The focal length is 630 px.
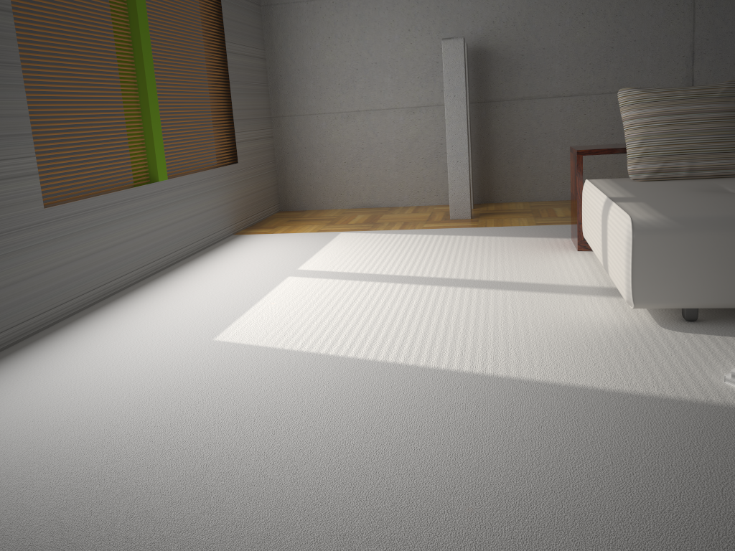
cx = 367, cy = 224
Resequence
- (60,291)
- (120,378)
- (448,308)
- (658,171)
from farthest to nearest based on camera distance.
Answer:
(658,171) → (60,291) → (448,308) → (120,378)

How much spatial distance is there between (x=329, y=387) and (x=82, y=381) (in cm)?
113

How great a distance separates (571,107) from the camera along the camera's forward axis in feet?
21.6

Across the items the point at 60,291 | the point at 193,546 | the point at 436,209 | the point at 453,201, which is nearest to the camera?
the point at 193,546

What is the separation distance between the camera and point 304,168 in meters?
7.29

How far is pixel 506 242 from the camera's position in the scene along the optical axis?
4.94 meters

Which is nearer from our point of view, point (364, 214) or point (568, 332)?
point (568, 332)

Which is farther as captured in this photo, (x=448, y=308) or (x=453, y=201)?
(x=453, y=201)

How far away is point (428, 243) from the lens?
511 centimetres

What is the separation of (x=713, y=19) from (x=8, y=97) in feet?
20.1

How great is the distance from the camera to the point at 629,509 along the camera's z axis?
65.9 inches

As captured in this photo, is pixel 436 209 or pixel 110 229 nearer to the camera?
pixel 110 229

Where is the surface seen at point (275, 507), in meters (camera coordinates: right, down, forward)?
(-0.26, 0.80, 1.79)

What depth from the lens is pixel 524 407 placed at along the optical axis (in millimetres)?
2266

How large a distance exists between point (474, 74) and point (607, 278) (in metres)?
3.51

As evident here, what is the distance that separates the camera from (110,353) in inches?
123

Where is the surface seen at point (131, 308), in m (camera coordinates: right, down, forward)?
(-1.43, 0.51, 3.85)

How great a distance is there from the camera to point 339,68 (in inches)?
275

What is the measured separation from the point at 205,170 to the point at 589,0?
4.17 metres

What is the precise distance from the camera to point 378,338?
120 inches

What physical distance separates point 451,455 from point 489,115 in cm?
525

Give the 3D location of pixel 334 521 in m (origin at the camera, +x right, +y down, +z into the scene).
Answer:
(-0.09, 0.80, 1.71)

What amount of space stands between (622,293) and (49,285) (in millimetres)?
3085
